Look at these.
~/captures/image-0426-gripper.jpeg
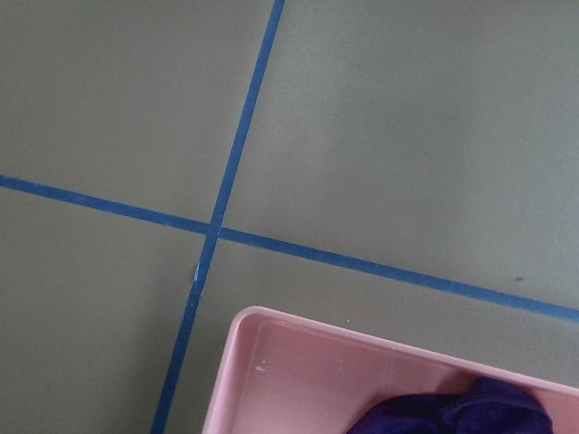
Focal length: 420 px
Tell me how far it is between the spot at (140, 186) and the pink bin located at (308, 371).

~21.3cm

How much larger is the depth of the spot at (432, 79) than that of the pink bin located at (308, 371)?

~5.8cm

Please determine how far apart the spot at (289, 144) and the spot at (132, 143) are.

~14.1cm

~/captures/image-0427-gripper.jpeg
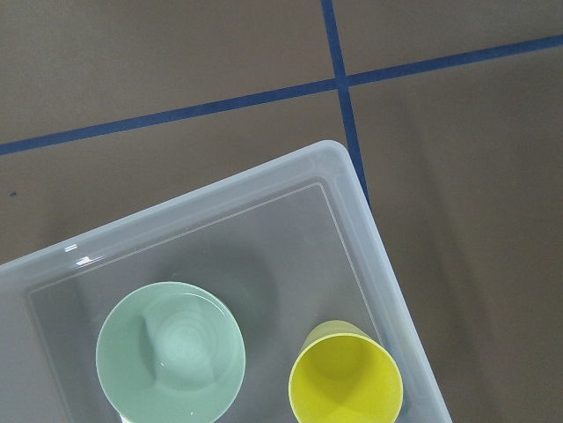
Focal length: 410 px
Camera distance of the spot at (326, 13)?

~37.0cm

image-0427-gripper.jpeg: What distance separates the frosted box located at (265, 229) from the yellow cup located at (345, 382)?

~14.5cm

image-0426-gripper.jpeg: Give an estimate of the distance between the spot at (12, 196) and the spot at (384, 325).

~34.1cm

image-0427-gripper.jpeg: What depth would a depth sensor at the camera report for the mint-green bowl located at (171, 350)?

~36.2cm

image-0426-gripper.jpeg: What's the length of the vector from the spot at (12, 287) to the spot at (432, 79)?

~41.6cm

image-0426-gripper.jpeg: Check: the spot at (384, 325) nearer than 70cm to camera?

Yes

